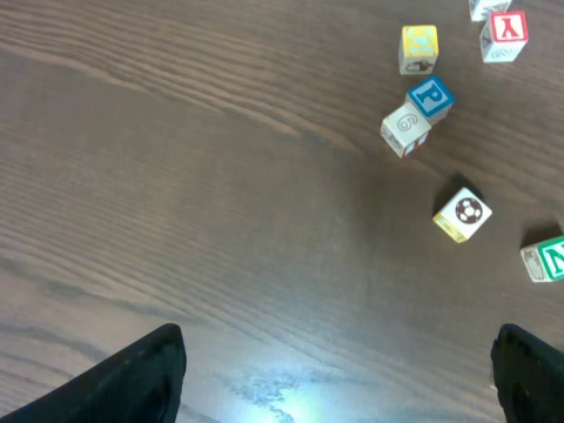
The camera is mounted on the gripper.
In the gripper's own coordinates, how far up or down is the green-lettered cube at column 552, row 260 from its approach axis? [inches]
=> The up/down offset of the green-lettered cube at column 552, row 260 from the tool axis, in the end effector's frame, is 3.5 in down.
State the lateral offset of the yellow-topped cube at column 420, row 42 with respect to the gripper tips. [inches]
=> The TCP must translate sideways to align with the yellow-topped cube at column 420, row 42, by 2.9 in to the right.
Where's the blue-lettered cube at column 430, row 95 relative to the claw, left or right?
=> Measured against the claw, the blue-lettered cube at column 430, row 95 lies right.
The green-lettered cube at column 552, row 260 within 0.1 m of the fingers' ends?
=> no
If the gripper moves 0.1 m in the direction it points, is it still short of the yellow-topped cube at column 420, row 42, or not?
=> yes
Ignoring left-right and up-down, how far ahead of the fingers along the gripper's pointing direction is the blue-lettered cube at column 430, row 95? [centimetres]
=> Moving straight along its axis, the tool tip reaches the level of the blue-lettered cube at column 430, row 95 after 26.1 cm.
